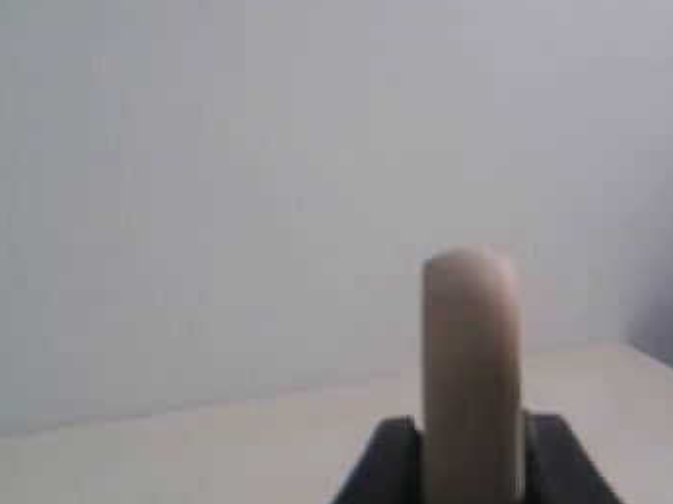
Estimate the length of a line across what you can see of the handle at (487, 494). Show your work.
Actual size ≈ 1.0 cm
Edge pixels: (423, 495), (524, 494)
Size in pixels = √((524 − 423)² + (495 − 494)²) = 101 px
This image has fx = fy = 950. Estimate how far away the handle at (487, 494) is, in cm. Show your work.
Distance from the camera = focal length × actual size / size in pixels = 950 × 1.0 / 101 = 9.4 cm
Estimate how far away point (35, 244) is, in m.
0.48
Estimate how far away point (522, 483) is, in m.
0.10
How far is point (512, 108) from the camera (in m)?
0.69
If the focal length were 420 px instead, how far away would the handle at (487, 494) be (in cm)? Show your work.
Distance from the camera = focal length × actual size / size in pixels = 420 × 1.0 / 101 = 4.2 cm
